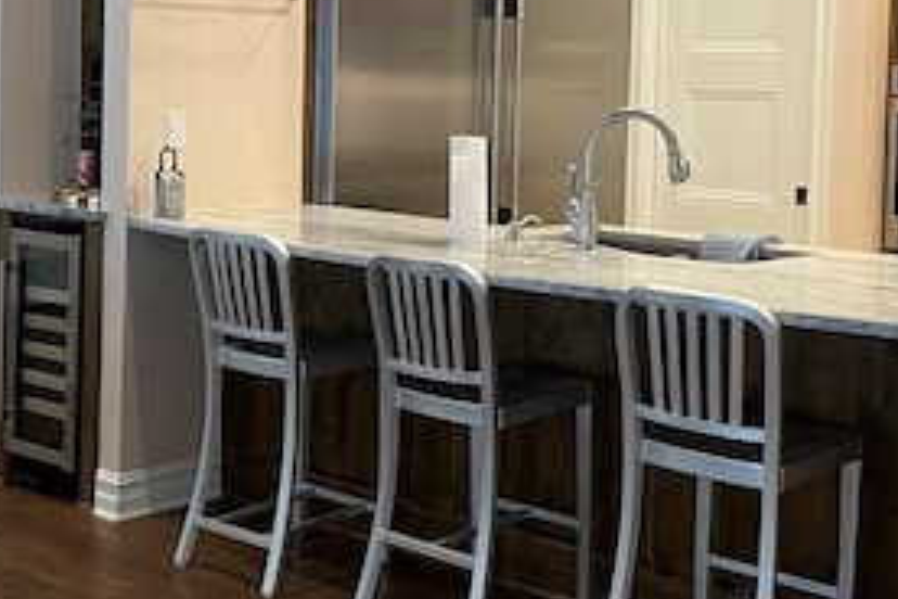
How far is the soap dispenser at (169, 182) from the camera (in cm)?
465.2
